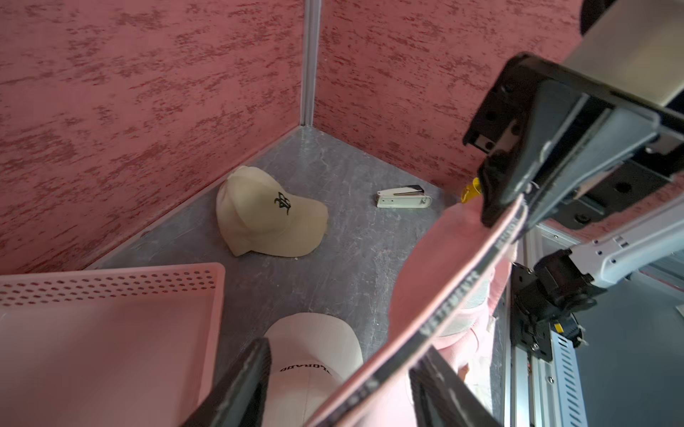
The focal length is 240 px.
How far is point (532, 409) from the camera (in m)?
0.394
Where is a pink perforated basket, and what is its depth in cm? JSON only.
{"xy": [110, 337], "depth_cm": 35.9}
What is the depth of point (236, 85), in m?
0.576
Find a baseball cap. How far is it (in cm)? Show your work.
Pixel: (271, 221)
Edge pixels: (216, 210), (327, 212)
Size in the image = sqrt((327 - 216)**2 + (212 - 210)**2) = 111 px
Real size ~ 23.3 cm
Depth = focal length * real size / size in the image = 240 * 23.3 / 111 = 50.4 cm
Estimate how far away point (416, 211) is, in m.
0.659
